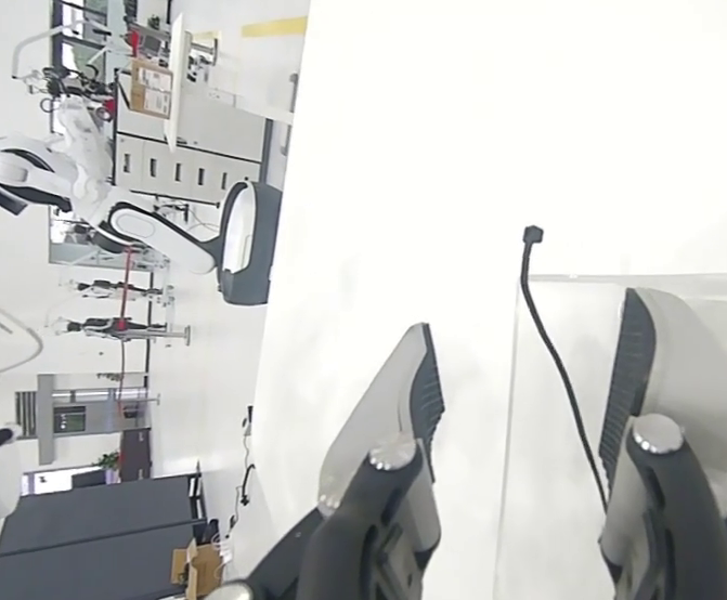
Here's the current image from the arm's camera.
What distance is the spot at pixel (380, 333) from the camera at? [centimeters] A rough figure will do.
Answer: 30
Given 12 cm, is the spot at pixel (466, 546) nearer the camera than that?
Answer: No
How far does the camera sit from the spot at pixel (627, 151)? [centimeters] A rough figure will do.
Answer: 14
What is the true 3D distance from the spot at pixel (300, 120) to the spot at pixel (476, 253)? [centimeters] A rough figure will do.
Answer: 33
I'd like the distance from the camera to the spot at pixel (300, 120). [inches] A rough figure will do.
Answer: 20
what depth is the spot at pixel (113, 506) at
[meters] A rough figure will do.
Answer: 4.71
